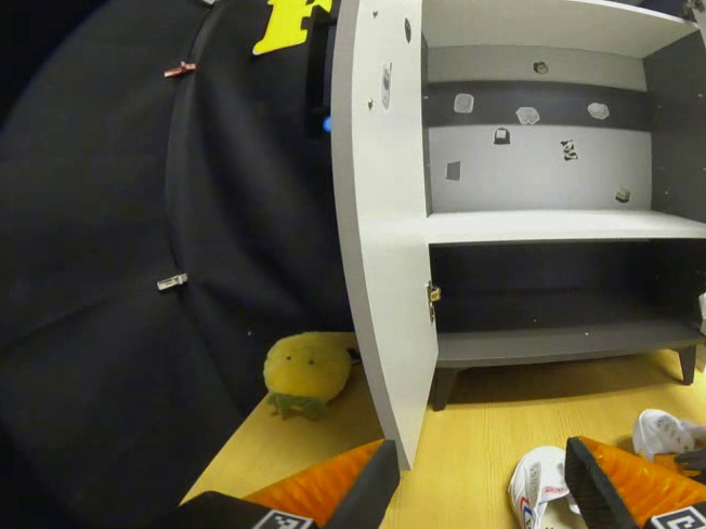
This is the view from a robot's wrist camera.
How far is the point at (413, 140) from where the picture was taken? Roughly 0.380 m.
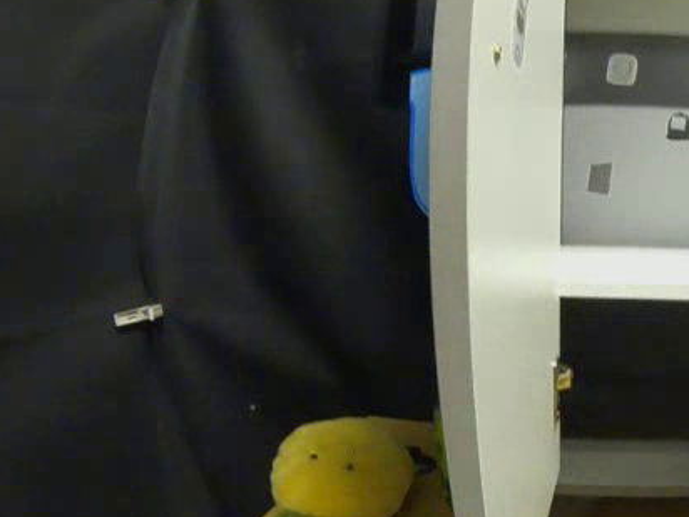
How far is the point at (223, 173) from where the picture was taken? Roughly 0.934 m.
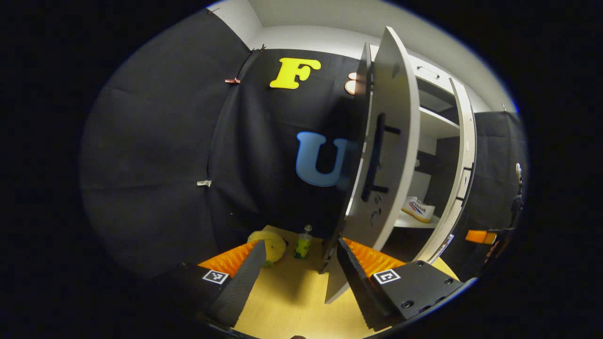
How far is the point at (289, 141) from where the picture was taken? Roughly 0.780 m.
